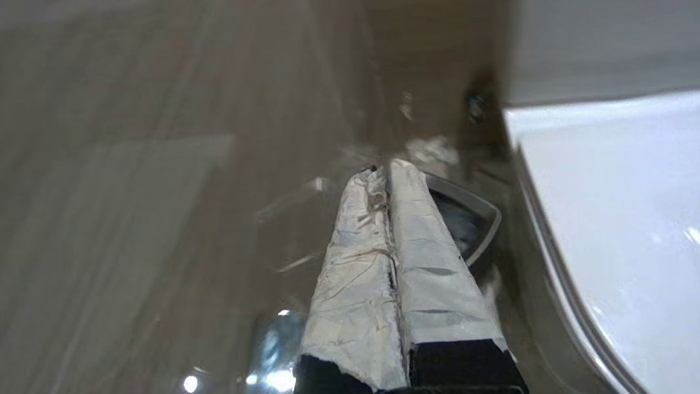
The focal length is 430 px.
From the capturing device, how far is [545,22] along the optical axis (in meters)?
0.623

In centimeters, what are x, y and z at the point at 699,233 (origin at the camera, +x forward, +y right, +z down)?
(59.1, 48.1, 5.1)

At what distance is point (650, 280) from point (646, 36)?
336 mm

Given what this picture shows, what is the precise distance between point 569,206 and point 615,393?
0.264m

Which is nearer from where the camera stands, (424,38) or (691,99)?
(691,99)

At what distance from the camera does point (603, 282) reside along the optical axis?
0.576 meters

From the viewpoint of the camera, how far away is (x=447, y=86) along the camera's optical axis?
1.087 meters

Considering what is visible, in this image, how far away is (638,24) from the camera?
0.591 meters

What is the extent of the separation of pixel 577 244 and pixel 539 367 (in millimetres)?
485

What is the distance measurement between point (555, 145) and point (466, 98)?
421mm

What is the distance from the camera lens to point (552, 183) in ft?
2.262

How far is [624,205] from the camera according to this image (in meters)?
0.636

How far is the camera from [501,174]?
119.1 centimetres

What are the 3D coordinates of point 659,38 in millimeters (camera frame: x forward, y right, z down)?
(600, 432, -221)

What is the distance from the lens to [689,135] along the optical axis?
2.250 ft

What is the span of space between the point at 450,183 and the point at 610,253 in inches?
14.21

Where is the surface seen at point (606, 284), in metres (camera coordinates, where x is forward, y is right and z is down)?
(0.573, 0.343, 0.118)

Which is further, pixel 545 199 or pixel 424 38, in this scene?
pixel 424 38

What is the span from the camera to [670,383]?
497 mm

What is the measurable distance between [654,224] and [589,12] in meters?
0.312

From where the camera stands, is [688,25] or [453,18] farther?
[453,18]
